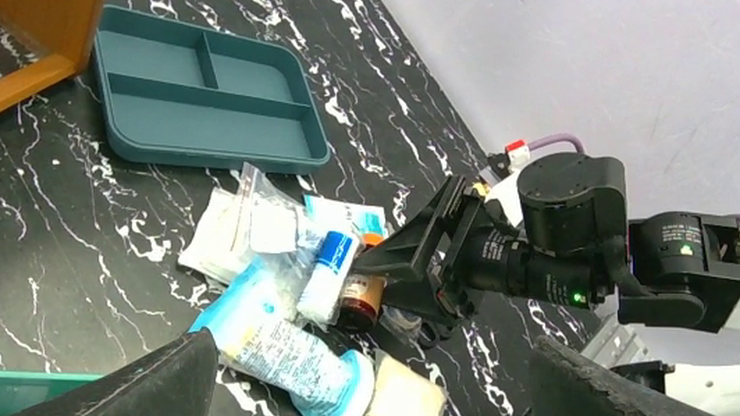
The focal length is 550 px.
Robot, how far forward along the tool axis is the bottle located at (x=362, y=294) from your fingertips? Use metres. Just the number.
0.219
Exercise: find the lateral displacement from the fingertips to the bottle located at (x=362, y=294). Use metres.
left by 0.011
